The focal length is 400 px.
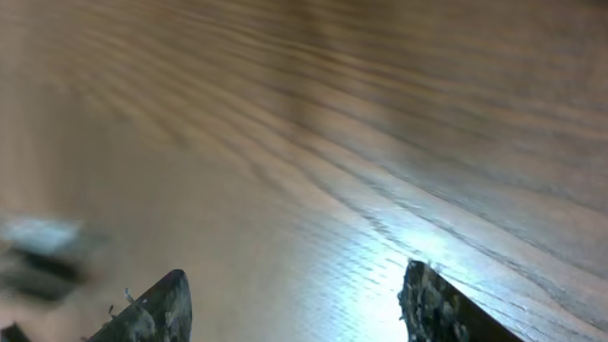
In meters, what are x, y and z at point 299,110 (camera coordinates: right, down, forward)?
(-0.003, -0.036, 0.239)

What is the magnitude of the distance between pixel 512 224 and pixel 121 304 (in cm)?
36.5

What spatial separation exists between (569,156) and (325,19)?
0.443 ft

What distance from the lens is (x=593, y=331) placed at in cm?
17.3

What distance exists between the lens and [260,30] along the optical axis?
246 mm

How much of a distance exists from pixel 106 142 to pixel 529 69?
0.342m

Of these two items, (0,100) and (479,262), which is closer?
(479,262)

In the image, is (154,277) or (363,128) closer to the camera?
(363,128)

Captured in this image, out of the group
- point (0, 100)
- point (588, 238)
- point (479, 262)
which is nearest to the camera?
point (588, 238)

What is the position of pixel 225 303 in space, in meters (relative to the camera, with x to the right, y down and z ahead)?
(-0.060, 0.101, 0.303)

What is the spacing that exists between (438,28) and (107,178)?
321 mm

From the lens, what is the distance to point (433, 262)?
0.679 feet

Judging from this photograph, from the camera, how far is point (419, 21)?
192 mm

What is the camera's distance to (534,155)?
0.175m

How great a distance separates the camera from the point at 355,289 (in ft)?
0.774

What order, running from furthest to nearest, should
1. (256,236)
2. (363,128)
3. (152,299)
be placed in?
1. (256,236)
2. (363,128)
3. (152,299)

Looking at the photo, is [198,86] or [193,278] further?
[193,278]

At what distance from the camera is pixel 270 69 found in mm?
246

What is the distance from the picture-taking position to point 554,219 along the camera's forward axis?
0.174m

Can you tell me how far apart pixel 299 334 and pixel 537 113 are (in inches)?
7.51

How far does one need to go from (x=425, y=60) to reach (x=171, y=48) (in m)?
0.192

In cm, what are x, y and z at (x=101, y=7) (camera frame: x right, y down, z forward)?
(-17.8, -14.3, 33.9)

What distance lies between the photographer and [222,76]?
27.0 centimetres
